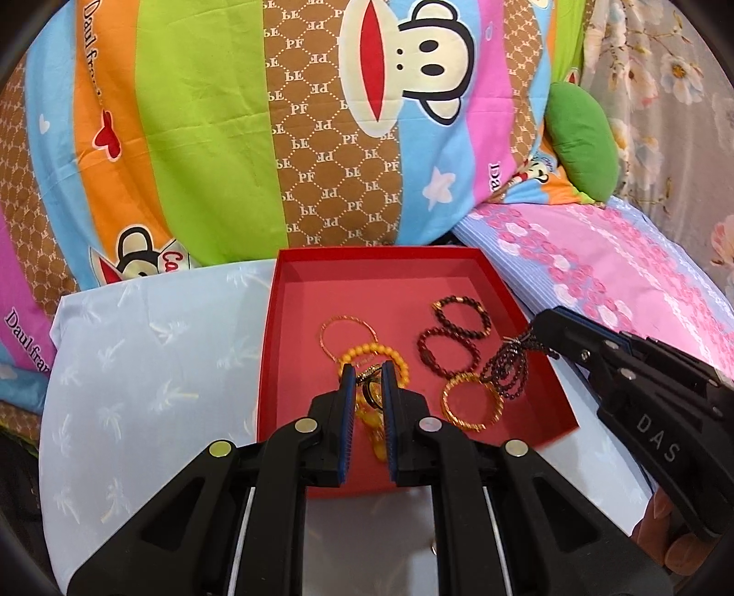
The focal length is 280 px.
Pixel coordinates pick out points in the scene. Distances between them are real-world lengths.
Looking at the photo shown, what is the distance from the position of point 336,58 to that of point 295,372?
0.315m

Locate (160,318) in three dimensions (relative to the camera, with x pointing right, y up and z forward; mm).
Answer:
(-243, -24, 266)

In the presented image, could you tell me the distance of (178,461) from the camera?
0.168m

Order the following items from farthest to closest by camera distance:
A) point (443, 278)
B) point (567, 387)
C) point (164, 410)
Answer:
point (443, 278), point (567, 387), point (164, 410)

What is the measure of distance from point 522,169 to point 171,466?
0.689 metres

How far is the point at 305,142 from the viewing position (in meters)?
0.258

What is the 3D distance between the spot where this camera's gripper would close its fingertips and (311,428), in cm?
5.6

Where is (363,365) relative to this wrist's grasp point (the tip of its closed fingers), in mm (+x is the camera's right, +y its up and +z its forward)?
(-3, -28, 124)

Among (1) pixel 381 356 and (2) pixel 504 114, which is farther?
(2) pixel 504 114

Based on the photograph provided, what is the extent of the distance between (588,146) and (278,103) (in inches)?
28.10

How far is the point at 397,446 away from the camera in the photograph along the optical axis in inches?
2.85

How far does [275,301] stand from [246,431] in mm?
123

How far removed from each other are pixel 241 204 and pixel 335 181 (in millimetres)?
108

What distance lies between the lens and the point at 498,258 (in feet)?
1.113

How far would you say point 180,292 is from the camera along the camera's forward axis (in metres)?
0.282

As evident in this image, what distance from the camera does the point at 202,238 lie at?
0.943ft

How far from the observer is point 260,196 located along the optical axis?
28.2 centimetres

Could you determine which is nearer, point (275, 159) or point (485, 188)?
point (275, 159)

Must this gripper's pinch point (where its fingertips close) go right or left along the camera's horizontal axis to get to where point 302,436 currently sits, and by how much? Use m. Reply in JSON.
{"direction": "left", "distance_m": 0.019}

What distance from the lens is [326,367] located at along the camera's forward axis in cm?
25.1

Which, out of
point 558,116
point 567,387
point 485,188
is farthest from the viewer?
point 558,116

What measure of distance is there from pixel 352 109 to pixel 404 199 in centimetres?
12.7

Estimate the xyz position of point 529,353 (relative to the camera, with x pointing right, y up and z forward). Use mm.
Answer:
(157, -54, 238)

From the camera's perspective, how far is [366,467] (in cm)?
18.8

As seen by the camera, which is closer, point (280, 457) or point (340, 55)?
point (280, 457)

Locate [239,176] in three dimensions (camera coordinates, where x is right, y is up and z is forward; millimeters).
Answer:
(-136, 129, 260)

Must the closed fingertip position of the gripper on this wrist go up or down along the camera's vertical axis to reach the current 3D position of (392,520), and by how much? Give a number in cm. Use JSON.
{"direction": "down", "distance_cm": 12.8}
